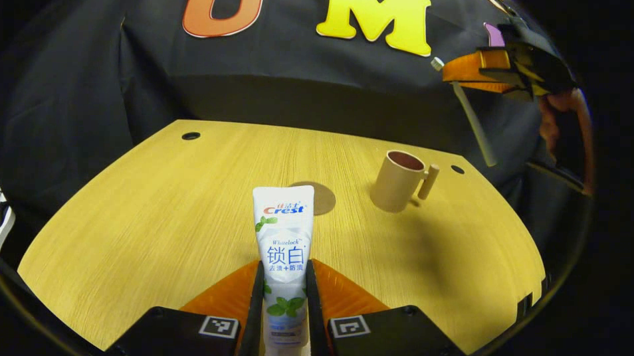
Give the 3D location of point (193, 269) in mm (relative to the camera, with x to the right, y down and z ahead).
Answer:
(-145, 127, 201)

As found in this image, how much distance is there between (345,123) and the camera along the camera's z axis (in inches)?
24.40

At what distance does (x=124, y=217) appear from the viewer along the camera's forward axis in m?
0.229

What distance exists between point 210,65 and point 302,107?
1.039ft

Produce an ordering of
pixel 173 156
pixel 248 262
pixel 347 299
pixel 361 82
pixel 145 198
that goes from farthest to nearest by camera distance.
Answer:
pixel 361 82, pixel 173 156, pixel 145 198, pixel 248 262, pixel 347 299

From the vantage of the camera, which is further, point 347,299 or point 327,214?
point 327,214

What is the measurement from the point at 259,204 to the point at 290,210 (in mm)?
21

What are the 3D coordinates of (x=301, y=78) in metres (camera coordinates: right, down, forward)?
(-0.035, -0.317, 0.534)

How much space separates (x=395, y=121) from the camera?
2.024 feet

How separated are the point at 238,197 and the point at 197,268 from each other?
153mm

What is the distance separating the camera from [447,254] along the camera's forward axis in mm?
281

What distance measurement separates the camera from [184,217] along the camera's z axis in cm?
26.8

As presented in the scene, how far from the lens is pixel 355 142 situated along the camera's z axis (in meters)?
0.601

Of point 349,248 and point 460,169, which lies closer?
point 349,248

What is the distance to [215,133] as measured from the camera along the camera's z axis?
52.4 centimetres

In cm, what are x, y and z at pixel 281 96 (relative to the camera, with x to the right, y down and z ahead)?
(-9.6, -26.6, 56.3)

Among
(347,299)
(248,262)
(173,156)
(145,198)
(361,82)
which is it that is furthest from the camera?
(361,82)

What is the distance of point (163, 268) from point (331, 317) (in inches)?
9.11

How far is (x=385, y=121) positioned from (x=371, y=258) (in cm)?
49.2

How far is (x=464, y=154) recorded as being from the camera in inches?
26.45

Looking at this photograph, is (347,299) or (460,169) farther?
(460,169)

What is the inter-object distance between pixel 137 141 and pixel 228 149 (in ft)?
1.624

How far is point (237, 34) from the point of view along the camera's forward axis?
0.444 m
